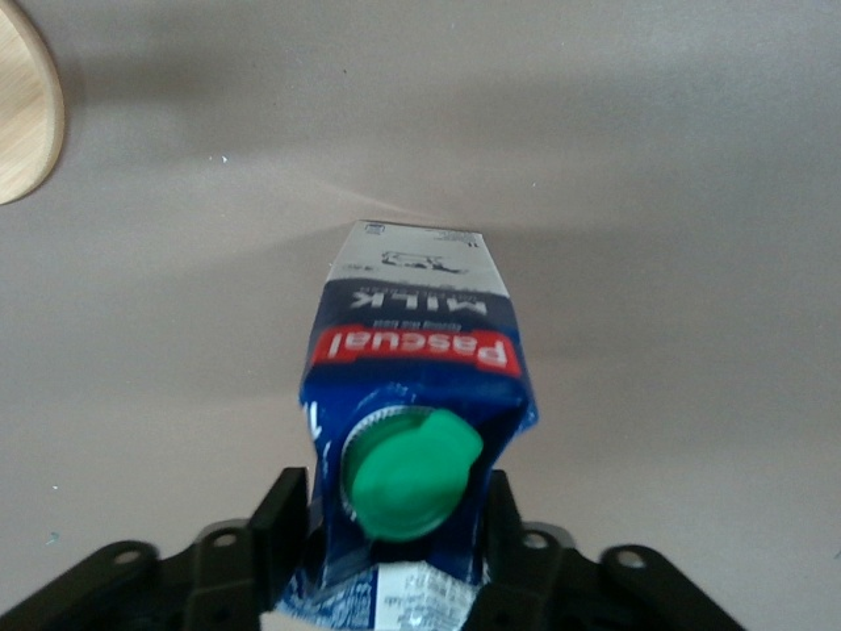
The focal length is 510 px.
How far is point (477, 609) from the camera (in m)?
0.086
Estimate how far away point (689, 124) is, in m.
0.280
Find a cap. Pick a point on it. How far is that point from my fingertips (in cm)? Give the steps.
Where the fingertips would meet: pixel (392, 513), depth ≈ 16.4 cm
Cap: pixel (408, 466), depth ≈ 12.1 cm
Forward = object depth - fingertip depth = 12.1 - 16.4 = -4.3 cm
Right of the fingertips ≈ 0.6 cm
Down from the fingertips ≈ -2.8 cm
Straight-line distance = √(forward² + right² + down²) = √((-4.3)² + 0.6² + (-2.8)²) = 5.2 cm
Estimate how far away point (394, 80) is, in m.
0.267
